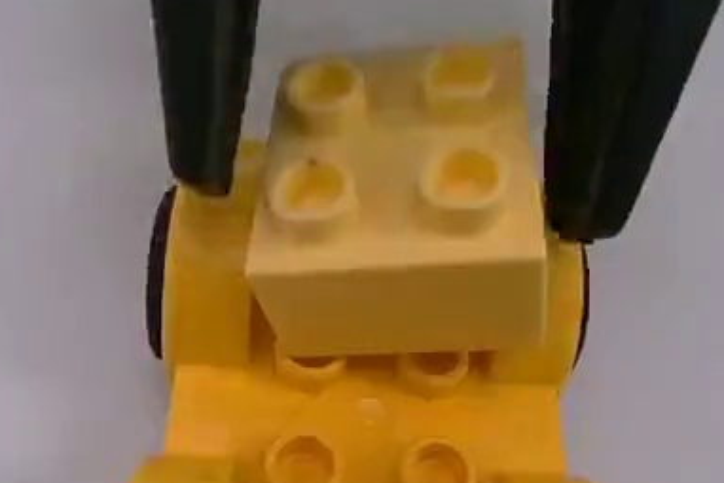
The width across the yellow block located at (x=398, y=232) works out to 3.2 centimeters.
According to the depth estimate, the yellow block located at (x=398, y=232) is 8.0 centimeters from the camera.
